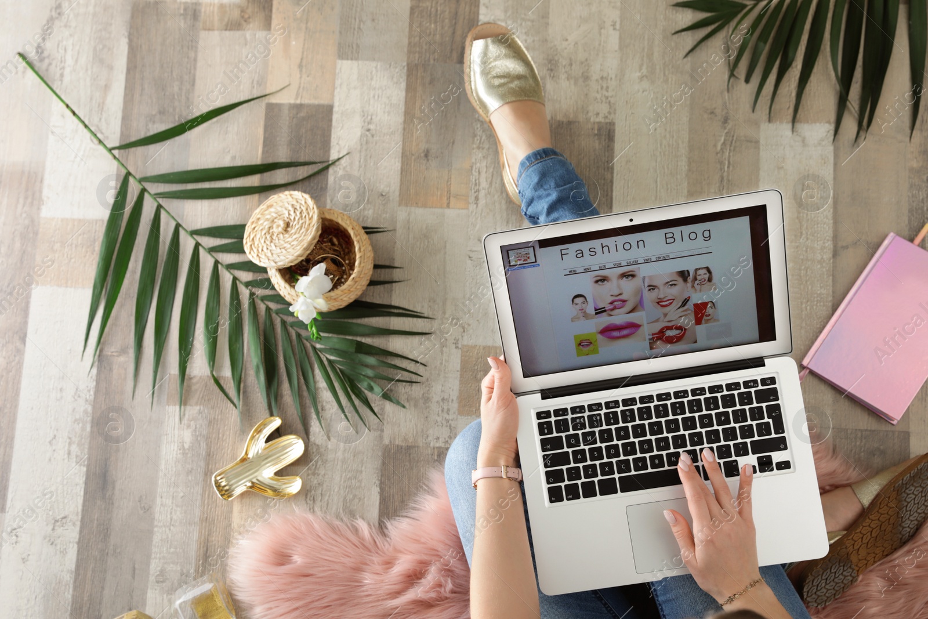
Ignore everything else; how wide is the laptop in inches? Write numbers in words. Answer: twelve inches
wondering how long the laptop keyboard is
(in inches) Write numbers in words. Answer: ten inches
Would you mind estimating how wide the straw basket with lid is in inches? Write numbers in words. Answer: five inches
